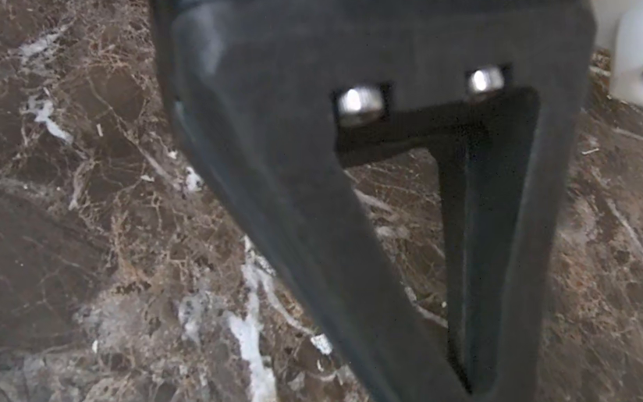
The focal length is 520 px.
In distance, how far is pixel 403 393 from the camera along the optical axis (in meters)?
0.080

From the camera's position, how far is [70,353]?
0.204 m

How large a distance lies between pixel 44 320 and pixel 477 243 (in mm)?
175

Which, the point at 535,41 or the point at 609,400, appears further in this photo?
the point at 609,400

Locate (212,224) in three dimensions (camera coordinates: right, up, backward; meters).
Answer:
(-0.043, -0.010, -0.238)

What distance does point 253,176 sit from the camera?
7.1cm

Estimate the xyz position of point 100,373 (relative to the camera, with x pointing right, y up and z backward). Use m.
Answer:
(-0.074, -0.057, -0.200)

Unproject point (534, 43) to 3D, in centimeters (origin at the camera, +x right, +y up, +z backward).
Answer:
(3.5, 2.4, -8.1)

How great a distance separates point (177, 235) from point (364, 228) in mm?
171

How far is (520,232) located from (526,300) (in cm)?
1.2

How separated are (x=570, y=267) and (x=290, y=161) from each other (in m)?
0.207

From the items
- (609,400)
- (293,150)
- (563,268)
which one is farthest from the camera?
(563,268)

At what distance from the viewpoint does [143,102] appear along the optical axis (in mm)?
277

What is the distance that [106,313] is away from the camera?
0.699ft

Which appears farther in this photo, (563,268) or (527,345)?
(563,268)

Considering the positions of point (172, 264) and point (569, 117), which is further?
point (172, 264)

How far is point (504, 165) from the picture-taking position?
9.0cm

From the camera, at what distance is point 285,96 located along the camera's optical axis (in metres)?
0.069

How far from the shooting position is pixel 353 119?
0.241ft

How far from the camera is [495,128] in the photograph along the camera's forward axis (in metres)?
0.092

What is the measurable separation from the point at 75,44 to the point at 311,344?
192mm

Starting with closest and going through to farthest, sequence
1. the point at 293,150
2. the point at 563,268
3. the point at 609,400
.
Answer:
the point at 293,150
the point at 609,400
the point at 563,268
